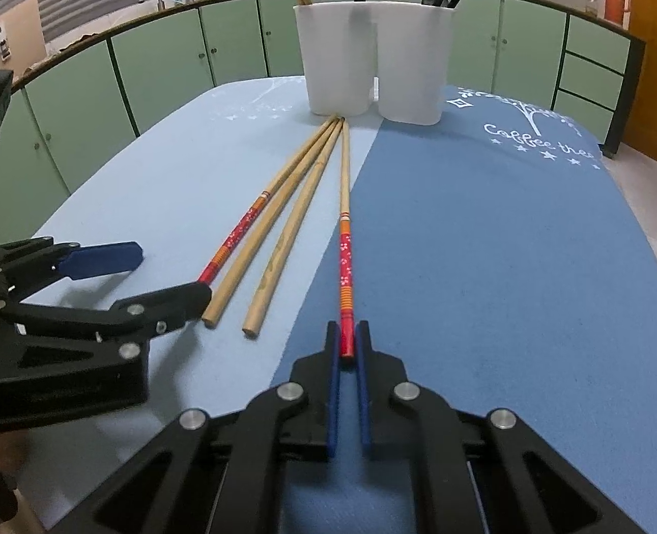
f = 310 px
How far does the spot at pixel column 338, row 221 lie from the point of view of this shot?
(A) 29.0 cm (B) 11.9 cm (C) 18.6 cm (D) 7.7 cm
(C) 18.6 cm
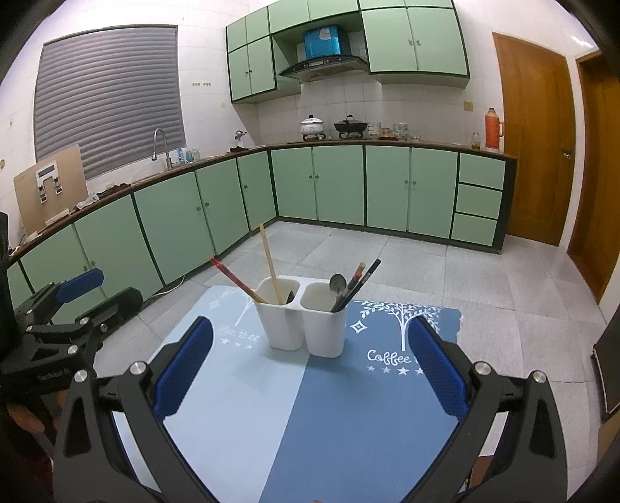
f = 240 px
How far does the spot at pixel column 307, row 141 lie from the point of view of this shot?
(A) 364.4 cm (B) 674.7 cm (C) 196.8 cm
(C) 196.8 cm
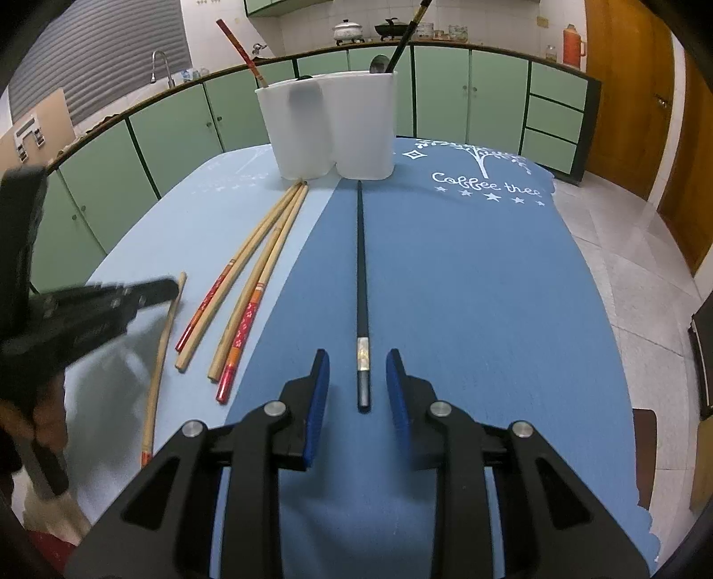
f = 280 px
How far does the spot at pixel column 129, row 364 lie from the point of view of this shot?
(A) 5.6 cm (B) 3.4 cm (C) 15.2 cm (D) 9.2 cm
(C) 15.2 cm
